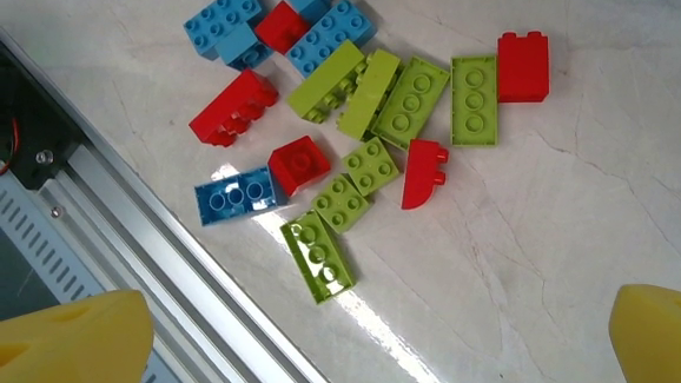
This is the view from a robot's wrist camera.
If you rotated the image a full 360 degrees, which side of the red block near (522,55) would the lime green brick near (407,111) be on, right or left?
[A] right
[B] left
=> B
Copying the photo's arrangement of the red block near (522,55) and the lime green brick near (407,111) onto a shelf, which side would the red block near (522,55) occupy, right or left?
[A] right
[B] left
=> A
